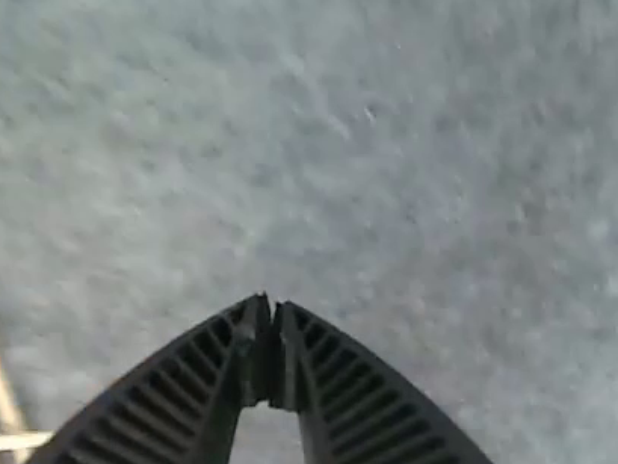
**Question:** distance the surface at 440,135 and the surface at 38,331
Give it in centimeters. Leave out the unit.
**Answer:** 17.3

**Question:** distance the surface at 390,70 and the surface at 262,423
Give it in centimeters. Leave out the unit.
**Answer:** 14.7

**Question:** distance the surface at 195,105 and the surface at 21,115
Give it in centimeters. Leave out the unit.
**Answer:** 6.5

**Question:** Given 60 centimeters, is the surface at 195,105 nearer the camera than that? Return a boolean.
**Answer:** true

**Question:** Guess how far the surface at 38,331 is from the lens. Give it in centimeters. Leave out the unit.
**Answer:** 26.9

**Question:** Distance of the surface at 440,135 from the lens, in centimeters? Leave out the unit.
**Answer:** 25.5

